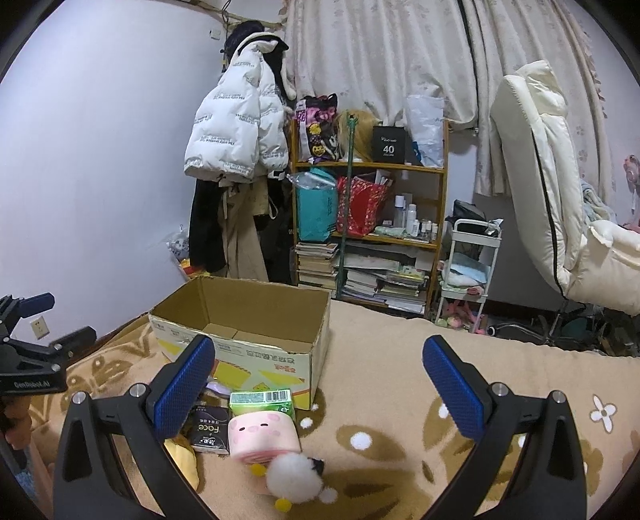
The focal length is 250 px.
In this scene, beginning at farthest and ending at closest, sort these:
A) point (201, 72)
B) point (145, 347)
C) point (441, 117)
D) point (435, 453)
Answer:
point (201, 72) > point (441, 117) > point (145, 347) > point (435, 453)

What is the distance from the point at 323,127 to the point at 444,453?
115.1 cm

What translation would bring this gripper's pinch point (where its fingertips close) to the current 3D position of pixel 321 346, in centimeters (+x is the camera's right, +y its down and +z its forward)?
(0.2, 7.0, 18.3)

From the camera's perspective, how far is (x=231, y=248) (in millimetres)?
1186

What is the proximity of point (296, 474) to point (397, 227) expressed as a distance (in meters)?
1.06

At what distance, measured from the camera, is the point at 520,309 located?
1.07 metres

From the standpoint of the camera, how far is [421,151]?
34.80 inches

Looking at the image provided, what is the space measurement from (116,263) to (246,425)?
3.722 feet

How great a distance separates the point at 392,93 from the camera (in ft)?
2.98

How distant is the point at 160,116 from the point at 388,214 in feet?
4.23

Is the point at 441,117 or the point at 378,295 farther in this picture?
the point at 378,295

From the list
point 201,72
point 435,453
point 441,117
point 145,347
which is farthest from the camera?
point 201,72

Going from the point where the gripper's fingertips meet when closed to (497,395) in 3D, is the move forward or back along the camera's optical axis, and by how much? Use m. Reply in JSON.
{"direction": "back", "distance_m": 0.074}

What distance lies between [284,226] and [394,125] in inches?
29.71

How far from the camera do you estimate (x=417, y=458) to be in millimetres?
210

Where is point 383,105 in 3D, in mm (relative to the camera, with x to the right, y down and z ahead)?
(314, -780, 994)

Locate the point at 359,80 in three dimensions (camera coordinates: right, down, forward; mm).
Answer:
(204, -947, 993)

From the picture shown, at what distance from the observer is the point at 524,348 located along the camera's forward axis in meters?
0.36

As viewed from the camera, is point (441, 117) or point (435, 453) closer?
point (435, 453)

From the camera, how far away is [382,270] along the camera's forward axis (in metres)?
1.13

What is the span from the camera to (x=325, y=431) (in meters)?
0.26

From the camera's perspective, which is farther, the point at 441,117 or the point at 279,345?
the point at 441,117

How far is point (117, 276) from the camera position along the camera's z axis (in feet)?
2.97

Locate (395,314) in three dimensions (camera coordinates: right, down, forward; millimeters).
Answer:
(378, 240, 1161)

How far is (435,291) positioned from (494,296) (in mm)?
436

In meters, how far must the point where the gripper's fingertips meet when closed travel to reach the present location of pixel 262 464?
0.20

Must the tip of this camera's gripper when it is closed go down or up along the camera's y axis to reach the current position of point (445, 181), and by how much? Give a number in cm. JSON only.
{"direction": "up", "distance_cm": 37.1}
